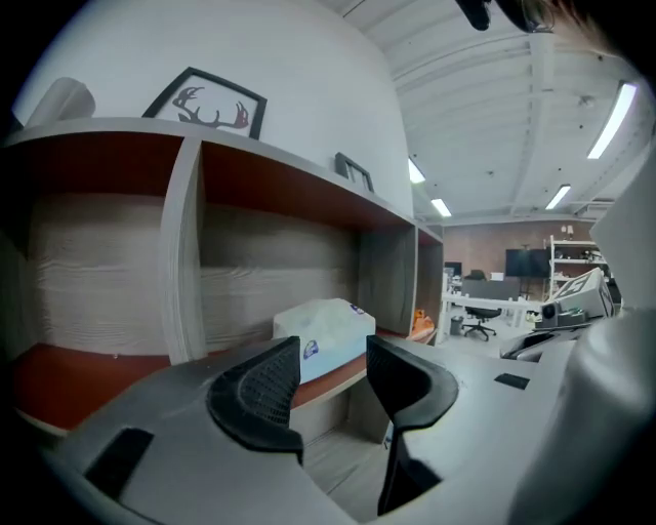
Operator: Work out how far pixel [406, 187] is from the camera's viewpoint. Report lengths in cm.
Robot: Approximately 54.7 centimetres.
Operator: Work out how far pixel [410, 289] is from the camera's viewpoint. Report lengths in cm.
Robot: Approximately 25.8 centimetres.
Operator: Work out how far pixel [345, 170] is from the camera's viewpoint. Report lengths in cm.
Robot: Approximately 29.0 centimetres.
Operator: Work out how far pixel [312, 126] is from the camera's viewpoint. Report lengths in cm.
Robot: Approximately 26.1 centimetres.
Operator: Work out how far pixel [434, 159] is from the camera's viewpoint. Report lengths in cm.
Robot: Approximately 196.6 centimetres.
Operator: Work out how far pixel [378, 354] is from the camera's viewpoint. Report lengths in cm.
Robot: Approximately 7.9 centimetres.
